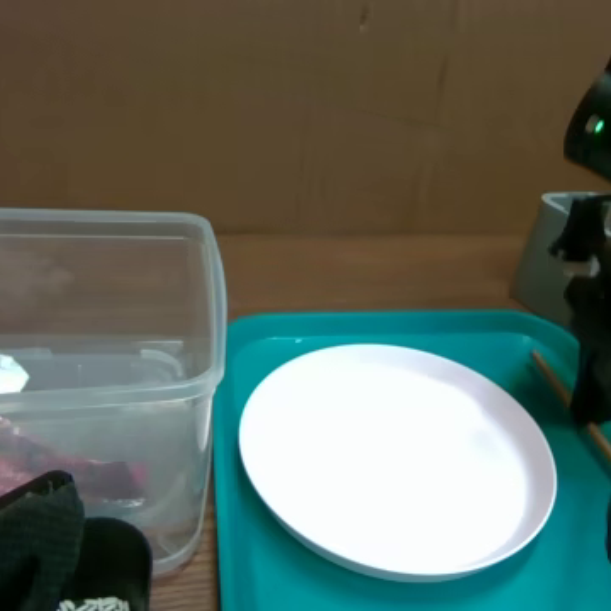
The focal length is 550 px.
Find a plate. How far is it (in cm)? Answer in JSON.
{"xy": [397, 457], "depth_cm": 33.4}
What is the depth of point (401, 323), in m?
0.465
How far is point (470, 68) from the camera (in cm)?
58.8
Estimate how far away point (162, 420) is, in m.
0.220
